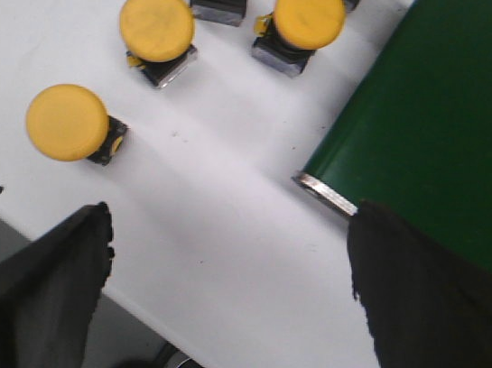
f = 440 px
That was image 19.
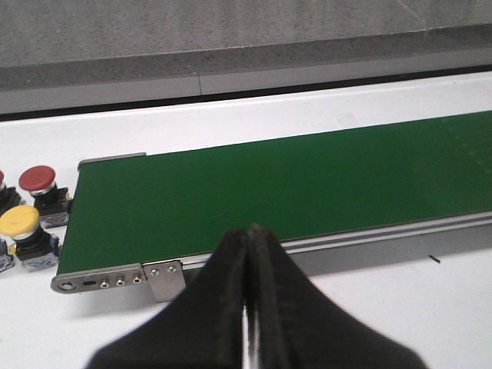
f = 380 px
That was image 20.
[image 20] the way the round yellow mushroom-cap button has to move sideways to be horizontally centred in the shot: right.
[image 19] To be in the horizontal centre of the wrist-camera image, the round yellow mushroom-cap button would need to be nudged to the right.
